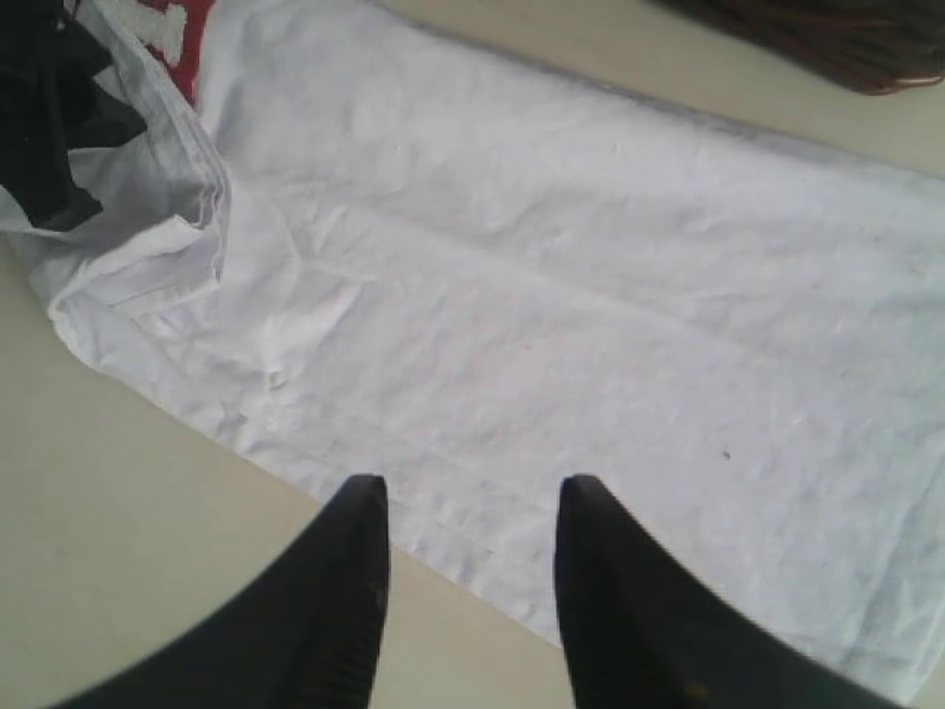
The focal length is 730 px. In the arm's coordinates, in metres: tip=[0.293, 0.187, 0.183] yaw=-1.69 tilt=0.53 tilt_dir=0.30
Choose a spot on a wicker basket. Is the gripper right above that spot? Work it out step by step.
Wicker basket: pixel (877, 48)
Spot straight below the gripper: (573, 457)
Gap right in the image ≈ 0.126 m
Gap up in the image ≈ 0.171 m
Image right, in the arm's axes = (cos(yaw), sin(yaw)) = (cos(-1.69), sin(-1.69)) = (-0.119, -0.993)
Image up, in the arm's axes = (-sin(yaw), cos(yaw)) = (0.993, -0.119)
Move = gap right × image right + gap up × image up = 0.126 × (-0.119, -0.993) + 0.171 × (0.993, -0.119) = (0.155, -0.145) m
New position = tip + move = (0.293, 0.187) + (0.155, -0.145) = (0.448, 0.042) m
Distance to move = √(0.155² + (-0.145)²) = 0.212 m
Lined up (within 0.02 m)? 0.212 ≥ 0.02, so no
